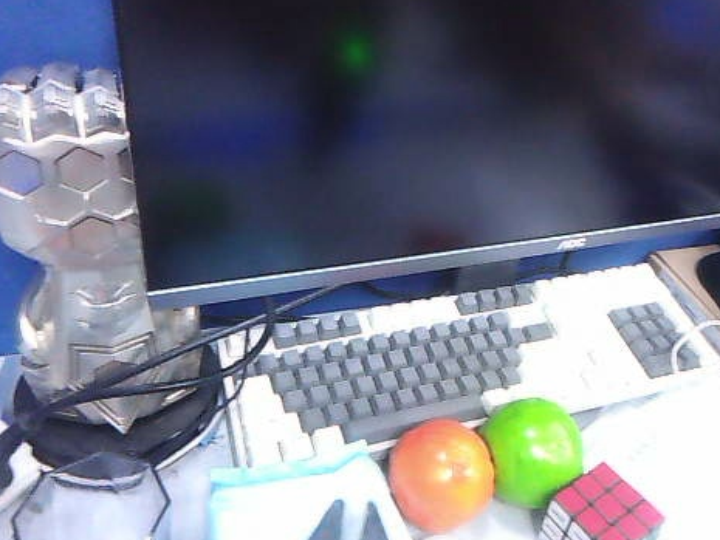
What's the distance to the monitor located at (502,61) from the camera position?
approximately 15.8 in

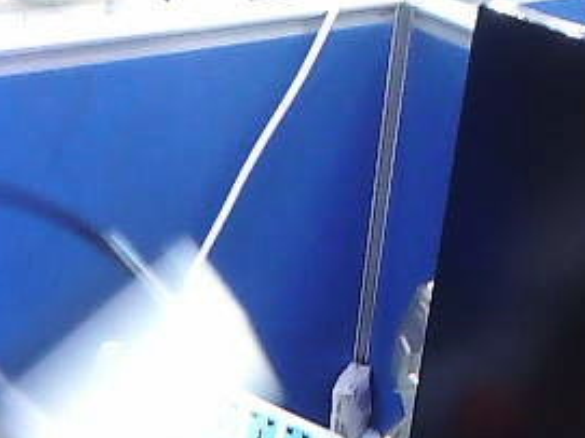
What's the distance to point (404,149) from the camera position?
approximately 35.2 in

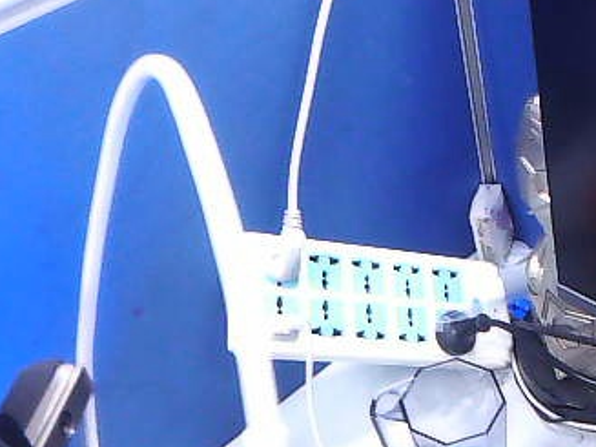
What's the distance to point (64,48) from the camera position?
approximately 21.5 in

